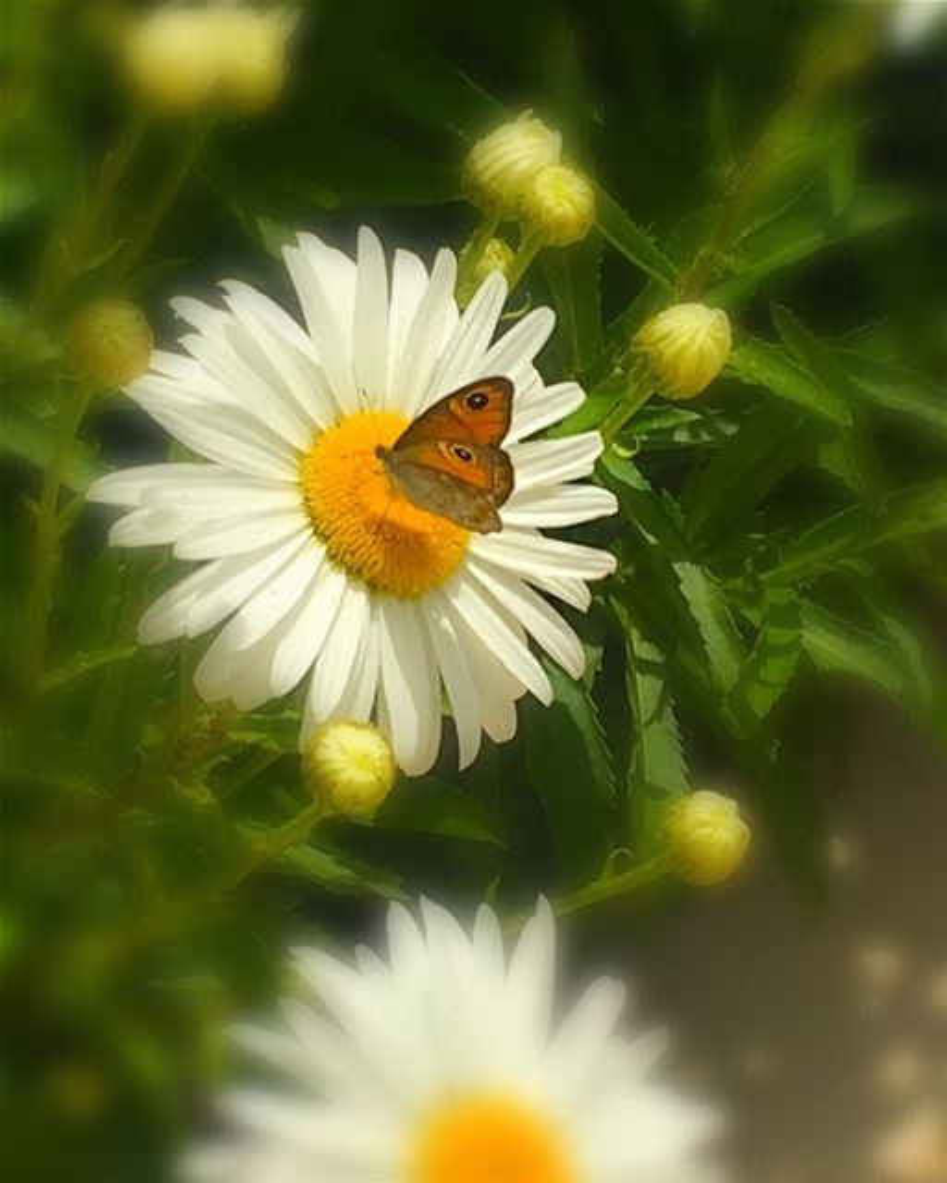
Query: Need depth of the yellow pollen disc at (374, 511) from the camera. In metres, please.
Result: 0.320m.
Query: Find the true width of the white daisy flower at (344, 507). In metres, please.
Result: 0.063m.
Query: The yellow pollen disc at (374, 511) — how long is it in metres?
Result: 0.022m.
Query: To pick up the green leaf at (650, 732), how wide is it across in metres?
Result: 0.006m.
